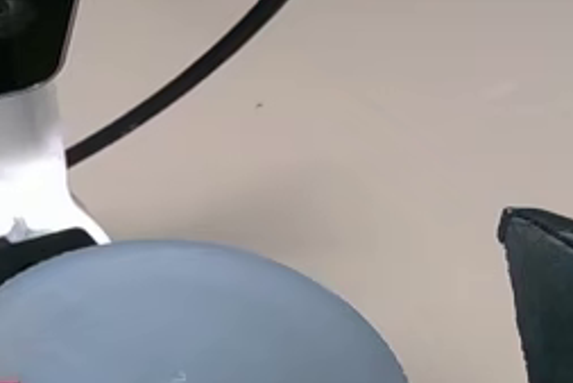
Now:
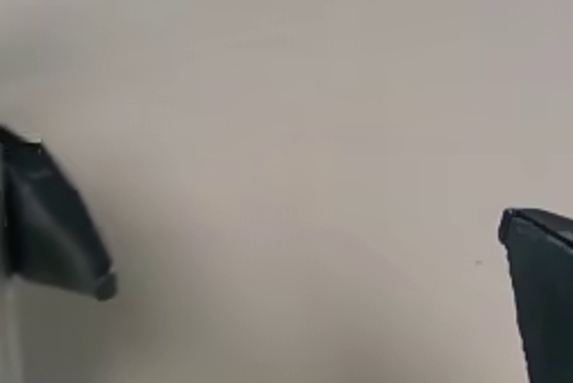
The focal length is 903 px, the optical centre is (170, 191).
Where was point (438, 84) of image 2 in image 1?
out of view
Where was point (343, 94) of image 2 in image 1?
out of view
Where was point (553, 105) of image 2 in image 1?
out of view
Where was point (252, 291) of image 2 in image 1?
out of view
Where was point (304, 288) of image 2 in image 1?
out of view
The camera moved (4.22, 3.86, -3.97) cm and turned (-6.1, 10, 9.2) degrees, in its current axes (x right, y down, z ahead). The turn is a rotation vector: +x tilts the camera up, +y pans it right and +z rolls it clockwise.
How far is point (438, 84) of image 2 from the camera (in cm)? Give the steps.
Match in image 1: out of view, so can't triangulate
Depth ≈ 41.6 cm
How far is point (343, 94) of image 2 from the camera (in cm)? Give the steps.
Match in image 1: out of view, so can't triangulate
Depth ≈ 41.8 cm
